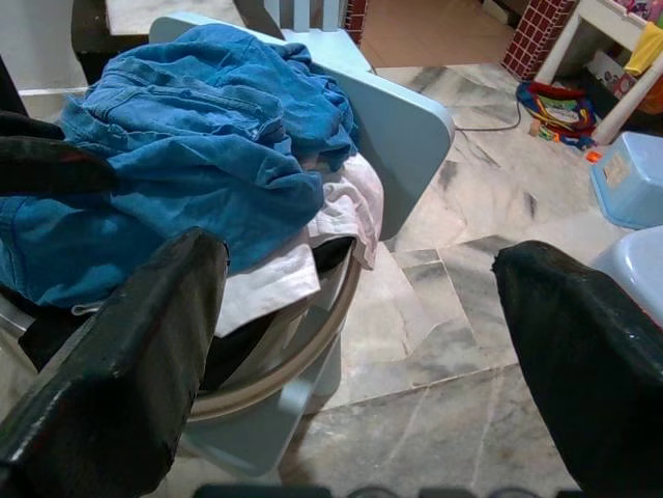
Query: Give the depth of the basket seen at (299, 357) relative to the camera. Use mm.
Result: Its depth is about 413mm.
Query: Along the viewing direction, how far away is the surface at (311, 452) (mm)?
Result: 819mm.
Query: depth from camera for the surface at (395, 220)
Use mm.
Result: Close to 510mm.
